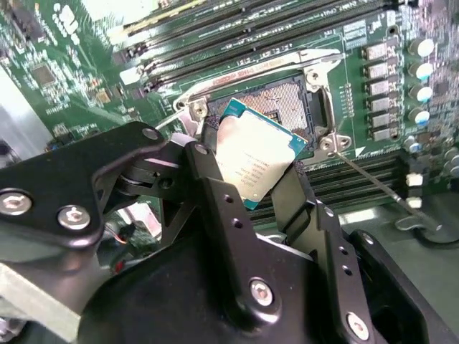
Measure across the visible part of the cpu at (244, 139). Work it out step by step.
Actual span: about 4.6 cm
Edge pixels: (222, 115), (280, 177)
Span in pixels = sqrt((280 - 222)^2 + (177 - 115)^2) = 85 px
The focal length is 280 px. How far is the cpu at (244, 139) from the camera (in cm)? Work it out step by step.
Depth = focal length * actual span / span in pixels = 280 * 4.6 / 85 = 15.2 cm
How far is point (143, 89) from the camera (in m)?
0.157
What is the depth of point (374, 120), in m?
0.169
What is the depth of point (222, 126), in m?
0.140
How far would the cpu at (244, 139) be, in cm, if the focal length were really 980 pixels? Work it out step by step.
Depth = focal length * actual span / span in pixels = 980 * 4.6 / 85 = 53.0 cm
